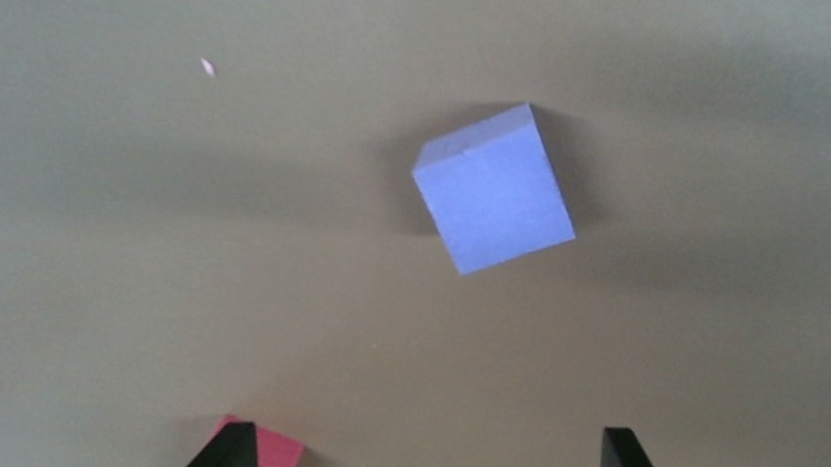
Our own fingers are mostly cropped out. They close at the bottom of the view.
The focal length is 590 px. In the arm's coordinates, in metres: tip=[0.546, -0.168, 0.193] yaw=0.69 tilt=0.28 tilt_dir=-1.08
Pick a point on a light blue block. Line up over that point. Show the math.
Light blue block: at (484, 176)
Where the gripper would land: (461, 262)
Gap right in the image ~ 0.012 m
Gap up in the image ~ 0.044 m
Image right, in the arm's axes = (cos(yaw), sin(yaw)) = (cos(0.69), sin(0.69)) = (0.771, 0.637)
Image up, in the arm's axes = (-sin(yaw), cos(yaw)) = (-0.637, 0.771)
Move = gap right * image right + gap up * image up = 0.012 * (0.771, 0.637) + 0.044 * (-0.637, 0.771) = (-0.019, 0.042) m
New position = tip + move = (0.546, -0.168) + (-0.019, 0.042) = (0.527, -0.126) m
Length of the move = sqrt((-0.019)**2 + 0.042**2) = 0.046 m
Lined up already (within 0.02 m)? 0.046 >= 0.02, so no
